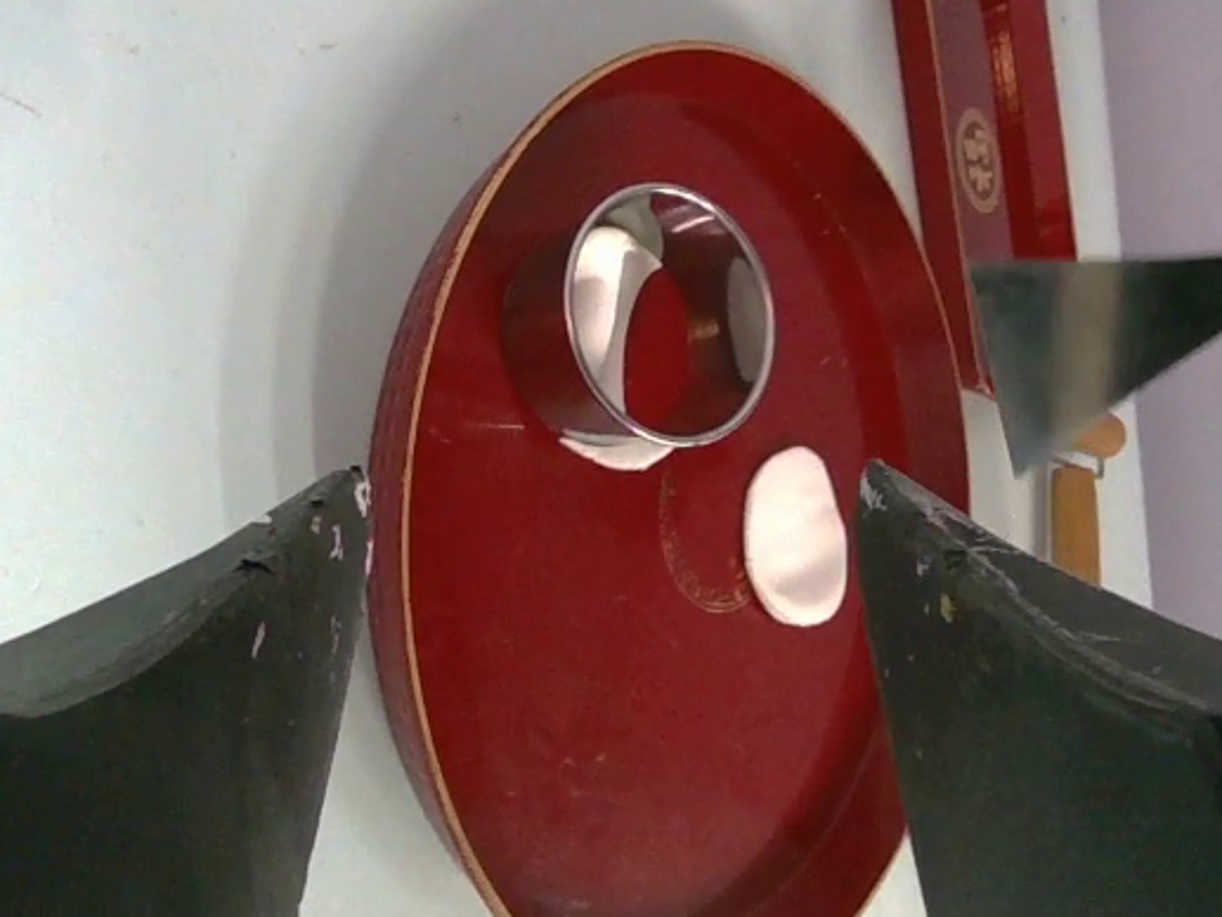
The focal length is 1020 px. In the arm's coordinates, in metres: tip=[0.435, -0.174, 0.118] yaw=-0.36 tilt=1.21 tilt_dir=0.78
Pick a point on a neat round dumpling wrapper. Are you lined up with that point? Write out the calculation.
Neat round dumpling wrapper: at (797, 537)
Spot straight below the gripper: (245, 503)
Error right in the picture ≈ 0.211 m
Error up in the picture ≈ -0.012 m
Picture right, in the arm's axes = (cos(yaw), sin(yaw)) = (cos(-0.36), sin(-0.36)) = (0.936, -0.352)
Picture up, in the arm's axes = (-sin(yaw), cos(yaw)) = (0.352, 0.936)
Move = error right × picture right + error up × picture up = 0.211 × (0.936, -0.352) + (-0.012) × (0.352, 0.936) = (0.193, -0.086) m
Goal = tip + move = (0.435, -0.174) + (0.193, -0.086) = (0.628, -0.260) m
Distance to move = √(0.193² + (-0.086)²) = 0.211 m
Lined up (within 0.02 m)? 0.211 ≥ 0.02, so no
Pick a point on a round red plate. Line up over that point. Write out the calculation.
Round red plate: at (644, 743)
Spot straight below the gripper: (245, 503)
Error right in the picture ≈ 0.132 m
Error up in the picture ≈ -0.072 m
Picture right, in the arm's axes = (cos(yaw), sin(yaw)) = (cos(-0.36), sin(-0.36)) = (0.936, -0.352)
Picture up, in the arm's axes = (-sin(yaw), cos(yaw)) = (0.352, 0.936)
Move = error right × picture right + error up × picture up = 0.132 × (0.936, -0.352) + (-0.072) × (0.352, 0.936) = (0.098, -0.114) m
Goal = tip + move = (0.435, -0.174) + (0.098, -0.114) = (0.533, -0.288) m
Distance to move = √(0.098² + (-0.114)²) = 0.150 m
Lined up already (within 0.02 m)? 0.150 ≥ 0.02, so no
